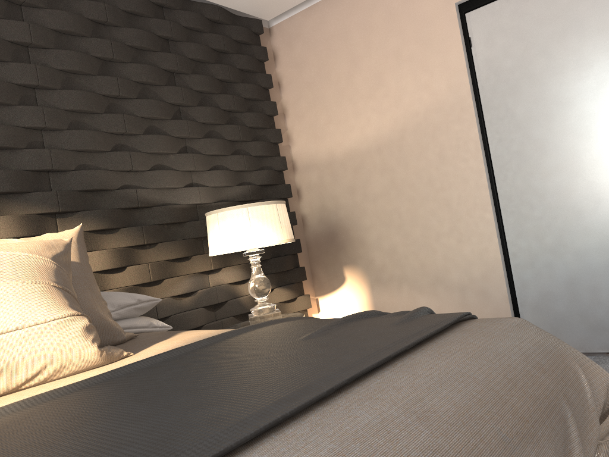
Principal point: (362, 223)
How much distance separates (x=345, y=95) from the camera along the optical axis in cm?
358

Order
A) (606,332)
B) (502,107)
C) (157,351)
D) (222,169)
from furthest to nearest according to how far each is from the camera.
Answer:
(222,169), (502,107), (606,332), (157,351)

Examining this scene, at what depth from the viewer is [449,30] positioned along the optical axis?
122 inches

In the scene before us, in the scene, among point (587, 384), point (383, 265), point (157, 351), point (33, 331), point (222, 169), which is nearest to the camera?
point (587, 384)

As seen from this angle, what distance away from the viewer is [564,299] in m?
2.91

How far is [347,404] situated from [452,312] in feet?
8.19

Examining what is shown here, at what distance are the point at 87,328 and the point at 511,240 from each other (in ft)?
7.58

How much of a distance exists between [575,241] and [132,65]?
2.60 m

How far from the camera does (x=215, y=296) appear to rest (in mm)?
3055

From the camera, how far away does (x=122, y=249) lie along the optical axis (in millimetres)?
2651

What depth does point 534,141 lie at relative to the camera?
2.92 m

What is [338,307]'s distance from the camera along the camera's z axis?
12.4 ft

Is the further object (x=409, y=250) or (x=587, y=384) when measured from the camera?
(x=409, y=250)

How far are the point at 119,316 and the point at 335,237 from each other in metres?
1.83

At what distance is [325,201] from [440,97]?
1.13 meters

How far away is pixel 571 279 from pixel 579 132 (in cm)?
80

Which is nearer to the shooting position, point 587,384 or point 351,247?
point 587,384

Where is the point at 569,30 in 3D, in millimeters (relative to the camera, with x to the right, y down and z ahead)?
(1099, -1019, 2769)

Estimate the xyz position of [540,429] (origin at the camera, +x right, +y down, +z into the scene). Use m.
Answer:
(0.32, 0.37, 0.94)

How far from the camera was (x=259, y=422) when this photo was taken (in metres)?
0.75

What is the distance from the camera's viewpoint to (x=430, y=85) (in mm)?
3208

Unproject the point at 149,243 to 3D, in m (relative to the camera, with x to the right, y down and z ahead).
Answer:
(-1.12, 0.10, 2.77)

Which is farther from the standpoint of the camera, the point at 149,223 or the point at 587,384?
the point at 149,223
